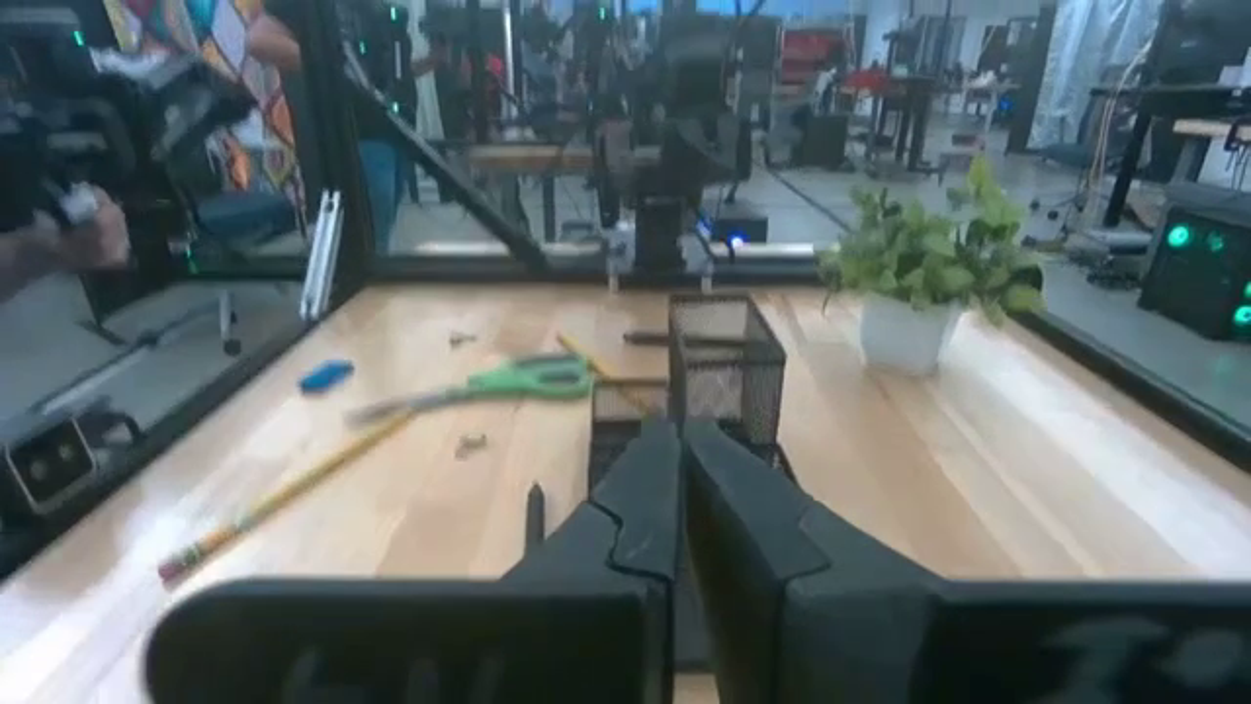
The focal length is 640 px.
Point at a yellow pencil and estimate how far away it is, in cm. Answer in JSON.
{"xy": [188, 558], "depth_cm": 32.4}
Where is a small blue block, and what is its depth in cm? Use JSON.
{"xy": [337, 370], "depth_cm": 52.4}
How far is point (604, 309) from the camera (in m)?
0.673
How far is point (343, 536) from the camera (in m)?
0.343
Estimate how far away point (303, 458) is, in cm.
41.3
